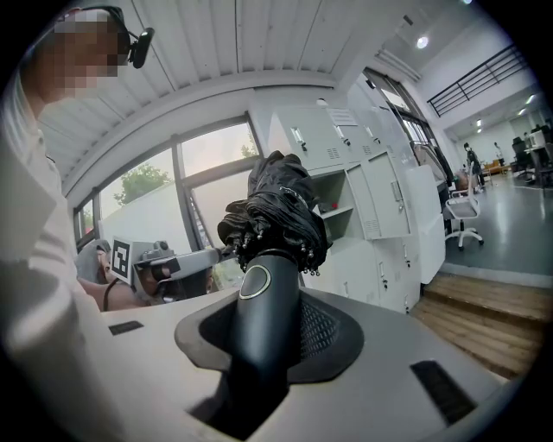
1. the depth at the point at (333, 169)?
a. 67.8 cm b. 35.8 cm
a
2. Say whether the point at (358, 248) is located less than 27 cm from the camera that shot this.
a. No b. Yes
a
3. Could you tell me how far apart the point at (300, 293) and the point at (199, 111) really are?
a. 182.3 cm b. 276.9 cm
a
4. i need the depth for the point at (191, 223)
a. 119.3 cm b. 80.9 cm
a
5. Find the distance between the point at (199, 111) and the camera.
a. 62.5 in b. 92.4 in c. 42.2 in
c
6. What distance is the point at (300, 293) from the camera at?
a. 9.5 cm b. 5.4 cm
a
